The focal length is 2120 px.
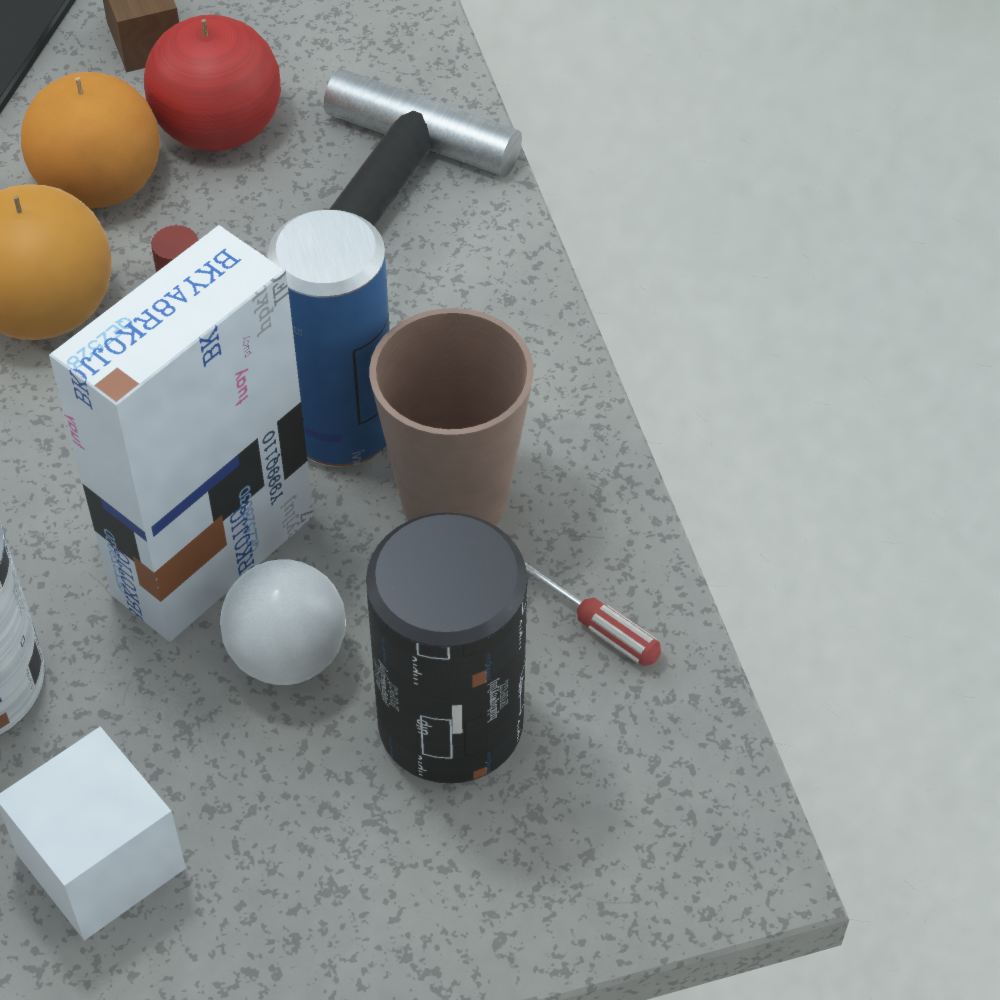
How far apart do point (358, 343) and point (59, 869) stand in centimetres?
27.4

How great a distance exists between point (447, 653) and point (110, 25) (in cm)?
54.3

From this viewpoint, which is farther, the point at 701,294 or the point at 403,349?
the point at 701,294

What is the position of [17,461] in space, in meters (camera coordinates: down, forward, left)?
(-0.019, 1.049, 0.239)

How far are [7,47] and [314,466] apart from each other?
0.351m

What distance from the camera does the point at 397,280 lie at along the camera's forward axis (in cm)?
112.1

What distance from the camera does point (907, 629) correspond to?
6.180 feet

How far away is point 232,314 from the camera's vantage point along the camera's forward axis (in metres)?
0.873

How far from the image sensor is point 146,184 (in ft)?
3.812

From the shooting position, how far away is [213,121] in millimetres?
1134

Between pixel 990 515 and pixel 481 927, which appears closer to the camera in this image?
pixel 481 927

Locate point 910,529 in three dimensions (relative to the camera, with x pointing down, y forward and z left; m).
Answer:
(0.027, 1.948, -0.378)

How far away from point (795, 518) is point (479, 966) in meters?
1.115

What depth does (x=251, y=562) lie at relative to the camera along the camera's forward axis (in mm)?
1005

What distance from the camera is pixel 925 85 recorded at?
7.543ft

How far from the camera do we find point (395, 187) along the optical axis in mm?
1138
